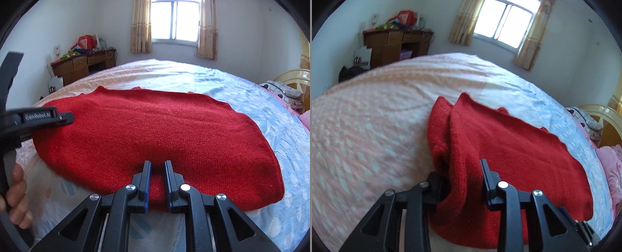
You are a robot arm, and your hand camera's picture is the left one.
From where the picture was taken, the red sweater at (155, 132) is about 0.150 m away.
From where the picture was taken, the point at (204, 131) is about 0.152 m away.
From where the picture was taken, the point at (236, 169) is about 0.101 m away.
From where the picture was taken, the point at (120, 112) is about 0.184 m away.
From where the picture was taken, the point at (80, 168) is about 0.106 m away.
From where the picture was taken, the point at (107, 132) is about 0.147 m away.
